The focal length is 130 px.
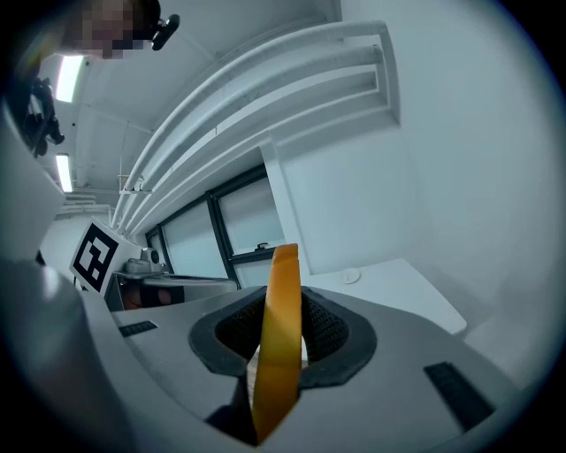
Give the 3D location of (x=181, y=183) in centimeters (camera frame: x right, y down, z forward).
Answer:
(-117.6, -47.1, 128.4)

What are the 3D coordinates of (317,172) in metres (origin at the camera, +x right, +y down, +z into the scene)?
(0.219, -0.347, 0.837)

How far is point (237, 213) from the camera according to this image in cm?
142.8

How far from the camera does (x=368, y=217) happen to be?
0.758 m

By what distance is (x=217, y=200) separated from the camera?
4.839 feet

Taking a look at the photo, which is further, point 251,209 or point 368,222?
point 251,209

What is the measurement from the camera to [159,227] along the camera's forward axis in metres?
2.069

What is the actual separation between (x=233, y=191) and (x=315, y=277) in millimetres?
1174

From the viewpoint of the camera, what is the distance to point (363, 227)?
2.547 ft

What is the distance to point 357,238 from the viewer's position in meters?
0.797

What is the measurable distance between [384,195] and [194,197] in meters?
1.951

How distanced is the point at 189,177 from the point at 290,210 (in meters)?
1.184

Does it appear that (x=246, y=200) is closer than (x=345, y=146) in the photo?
No

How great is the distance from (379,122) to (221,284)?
113.7 cm

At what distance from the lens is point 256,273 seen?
1.455 m

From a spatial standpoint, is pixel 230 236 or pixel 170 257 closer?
pixel 230 236

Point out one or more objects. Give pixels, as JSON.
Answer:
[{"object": "bread", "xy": [280, 327]}]

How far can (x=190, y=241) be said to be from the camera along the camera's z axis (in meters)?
1.806
